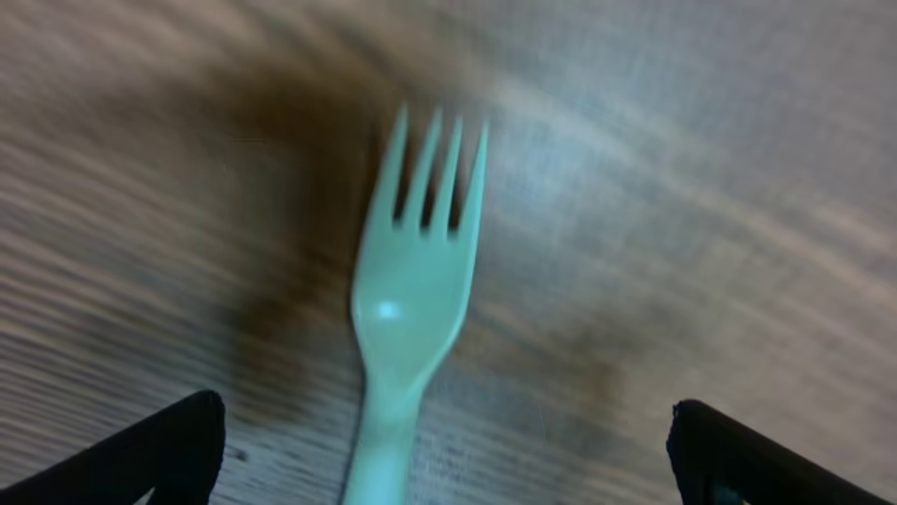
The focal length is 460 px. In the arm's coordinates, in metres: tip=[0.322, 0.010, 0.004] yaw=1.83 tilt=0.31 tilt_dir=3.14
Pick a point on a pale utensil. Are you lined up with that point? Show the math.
Pale utensil: pixel (415, 258)
Where the gripper would land: (441, 383)
Error right in the picture ≈ -0.006 m
Error up in the picture ≈ 0.031 m
Picture right, in the arm's axes = (cos(yaw), sin(yaw)) = (cos(1.83), sin(1.83)) = (-0.256, 0.967)
Picture up, in the arm's axes = (-sin(yaw), cos(yaw)) = (-0.967, -0.256)
Move = error right × picture right + error up × picture up = -0.006 × (-0.256, 0.967) + 0.031 × (-0.967, -0.256) = (-0.028, -0.014) m
Target = tip + move = (0.322, 0.010) + (-0.028, -0.014) = (0.294, -0.004) m
Distance to move = √((-0.028)² + (-0.014)²) = 0.031 m
Lined up (within 0.02 m)? 0.031 ≥ 0.02, so no
